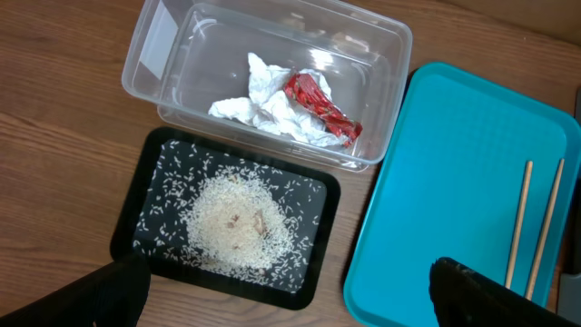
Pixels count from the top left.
| nearer the camera, the point at (143, 297) or the point at (82, 220) | The point at (143, 297) |
| measured depth of the point at (401, 179) | 0.453 meters |
| the point at (79, 285) → the point at (304, 55) length | 0.439 meters |
| the point at (443, 236) distance from lens | 0.451 meters |
| nearer item, the point at (79, 285) vs the point at (47, 233) | The point at (79, 285) |
| straight-line distance the point at (443, 236) to the point at (401, 179) | 0.109 meters |
| the point at (304, 55) camera distance | 0.454 meters |
| measured distance the point at (143, 297) to the point at (47, 233) | 0.425 meters |
